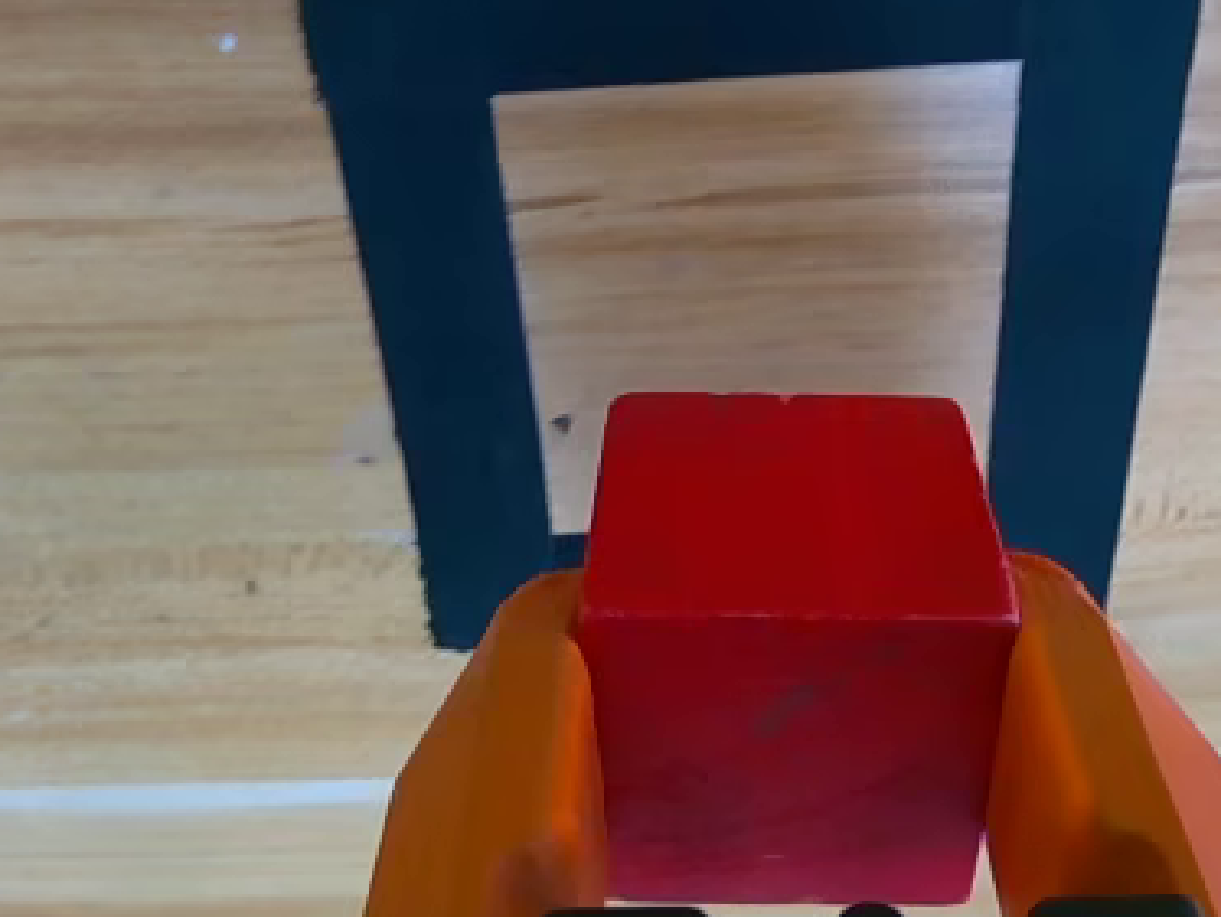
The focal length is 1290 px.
How wide is the red cube from the gripper's point of view? A rough figure will do. Say it as you would aloud.
Answer:
Thirty-nine millimetres
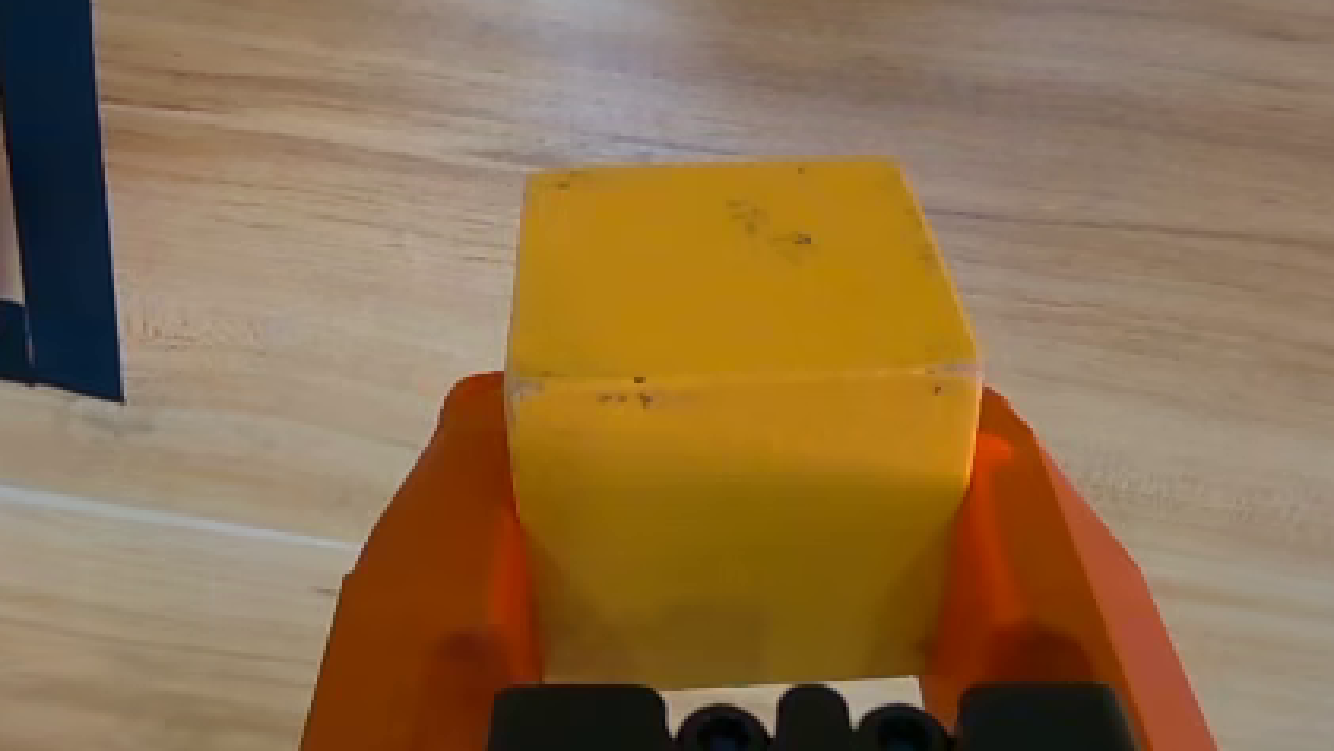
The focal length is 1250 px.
How wide is the yellow cube from the gripper's point of view? A rough figure will do. Say it as you would aloud.
Answer:
Forty-two millimetres
